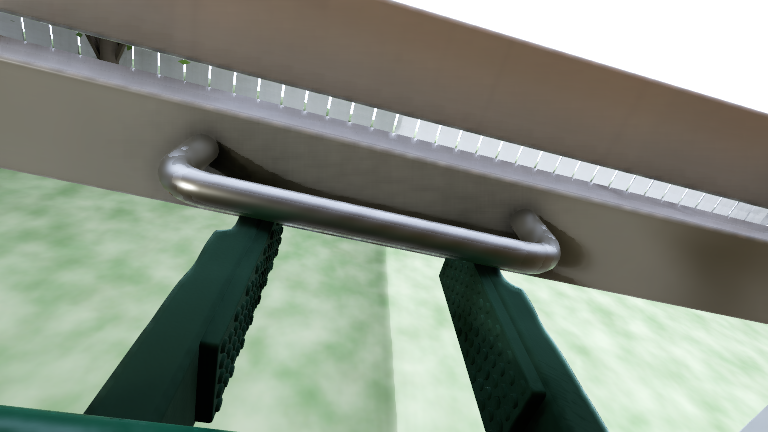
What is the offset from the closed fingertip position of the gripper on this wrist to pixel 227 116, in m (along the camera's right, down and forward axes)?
(-0.046, -0.037, -0.020)

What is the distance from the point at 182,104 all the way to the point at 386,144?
6.9 centimetres

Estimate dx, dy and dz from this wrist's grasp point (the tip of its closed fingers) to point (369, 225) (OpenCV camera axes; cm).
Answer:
(0.2, -0.1, -3.8)

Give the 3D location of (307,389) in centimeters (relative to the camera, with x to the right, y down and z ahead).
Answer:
(-48.7, 110.5, 242.4)

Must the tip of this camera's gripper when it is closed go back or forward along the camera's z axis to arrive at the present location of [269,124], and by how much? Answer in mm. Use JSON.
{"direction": "back", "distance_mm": 18}

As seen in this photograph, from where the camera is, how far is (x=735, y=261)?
6.34 inches

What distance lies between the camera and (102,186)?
136 millimetres

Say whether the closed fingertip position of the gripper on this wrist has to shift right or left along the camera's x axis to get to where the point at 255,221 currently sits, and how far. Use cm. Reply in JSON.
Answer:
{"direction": "left", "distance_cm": 3.0}

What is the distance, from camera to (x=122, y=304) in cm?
263.6

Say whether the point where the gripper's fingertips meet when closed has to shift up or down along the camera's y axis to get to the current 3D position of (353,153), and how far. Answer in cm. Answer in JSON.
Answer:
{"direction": "up", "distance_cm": 2.6}

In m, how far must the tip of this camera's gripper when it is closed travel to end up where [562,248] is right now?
0.08

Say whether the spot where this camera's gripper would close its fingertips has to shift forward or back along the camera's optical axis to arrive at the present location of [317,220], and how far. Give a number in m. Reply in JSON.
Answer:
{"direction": "back", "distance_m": 0.040}

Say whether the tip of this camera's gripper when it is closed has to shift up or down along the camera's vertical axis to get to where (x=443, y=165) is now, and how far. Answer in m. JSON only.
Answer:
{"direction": "up", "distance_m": 0.022}

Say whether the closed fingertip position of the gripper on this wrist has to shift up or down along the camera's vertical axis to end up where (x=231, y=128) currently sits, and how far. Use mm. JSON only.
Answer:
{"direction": "up", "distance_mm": 34}

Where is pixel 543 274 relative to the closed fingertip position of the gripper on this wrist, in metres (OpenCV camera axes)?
(0.073, 0.021, 0.015)

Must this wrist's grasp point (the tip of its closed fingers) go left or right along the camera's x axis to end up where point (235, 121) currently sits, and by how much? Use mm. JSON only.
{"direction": "left", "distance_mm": 43}

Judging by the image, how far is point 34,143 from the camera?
0.13 metres

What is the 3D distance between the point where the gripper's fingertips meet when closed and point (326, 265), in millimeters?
3566
